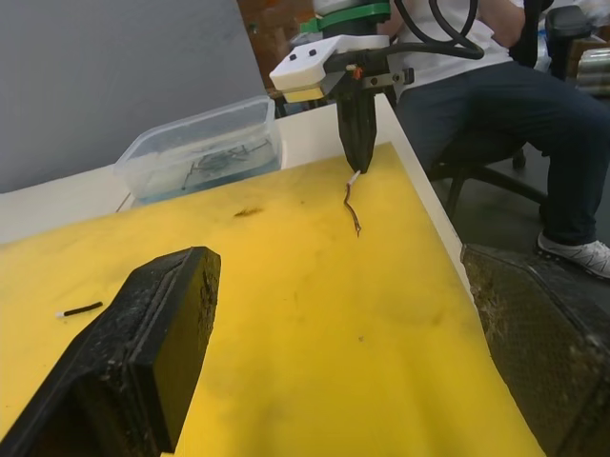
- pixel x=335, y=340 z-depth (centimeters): 20.9
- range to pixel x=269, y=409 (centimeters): 18.6
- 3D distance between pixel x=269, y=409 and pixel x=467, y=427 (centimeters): 9.1
